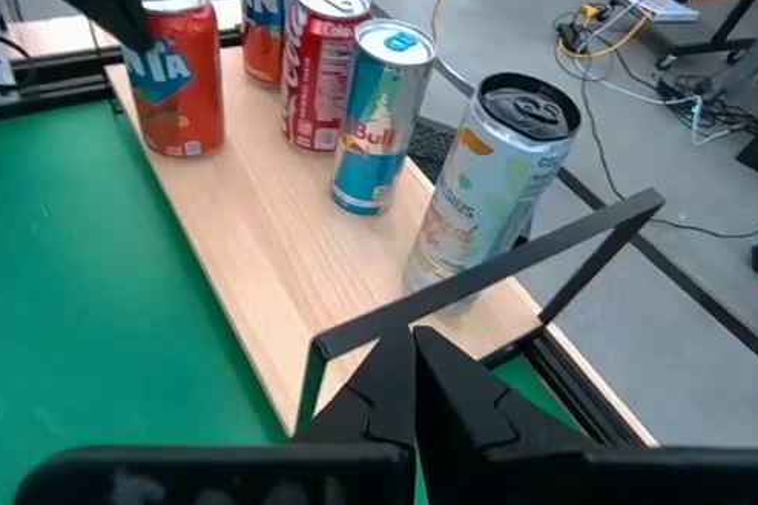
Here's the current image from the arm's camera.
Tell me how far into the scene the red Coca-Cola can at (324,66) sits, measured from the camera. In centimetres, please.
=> Around 37 centimetres.
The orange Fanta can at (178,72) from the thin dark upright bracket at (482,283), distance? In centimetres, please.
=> That's roughly 26 centimetres.
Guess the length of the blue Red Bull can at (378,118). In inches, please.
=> It comes to about 6 inches.
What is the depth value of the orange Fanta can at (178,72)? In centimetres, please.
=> 34 centimetres.
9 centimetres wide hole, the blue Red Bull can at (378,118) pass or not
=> yes
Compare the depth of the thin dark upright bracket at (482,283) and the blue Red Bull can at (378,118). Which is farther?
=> The blue Red Bull can lies farther out.
